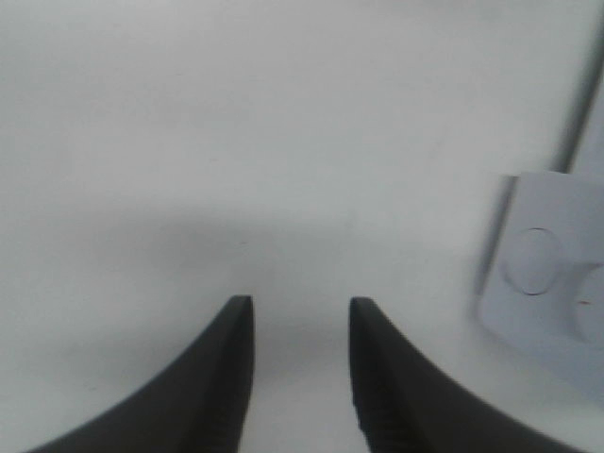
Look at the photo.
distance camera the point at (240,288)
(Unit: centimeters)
25.9 centimeters
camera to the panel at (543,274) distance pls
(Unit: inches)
10.1 inches
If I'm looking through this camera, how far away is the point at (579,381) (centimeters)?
22.5 centimeters
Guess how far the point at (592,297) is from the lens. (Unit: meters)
0.208 meters
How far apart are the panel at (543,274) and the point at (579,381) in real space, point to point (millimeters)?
56 millimeters
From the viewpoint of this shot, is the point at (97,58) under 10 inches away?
yes
